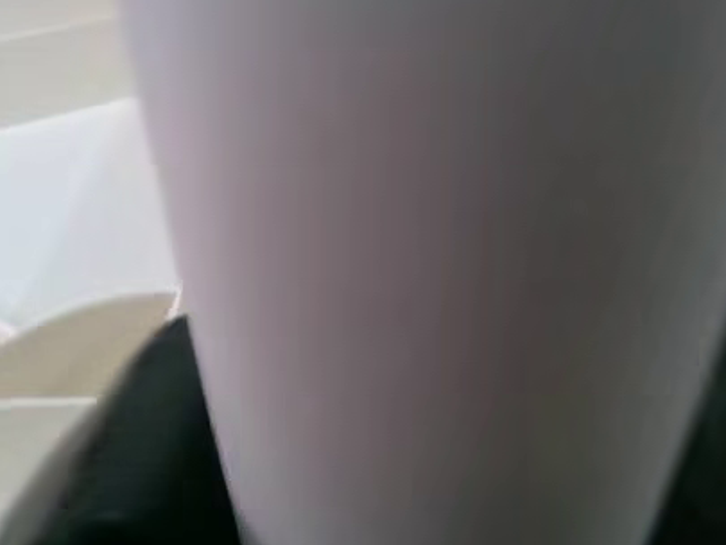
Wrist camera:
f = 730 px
> What distance separates pixel (619, 207) from pixel (323, 20), in mm? Digits only.
22
> If I'm looking through this camera, how far away is pixel (323, 20), in mm? Digits only.
42
> depth from camera for pixel (531, 162)
Report lengths in mm. Digits only.
44
> Find the distance between pixel (619, 207) and the camera. Report lengths in mm. Digits only.
46
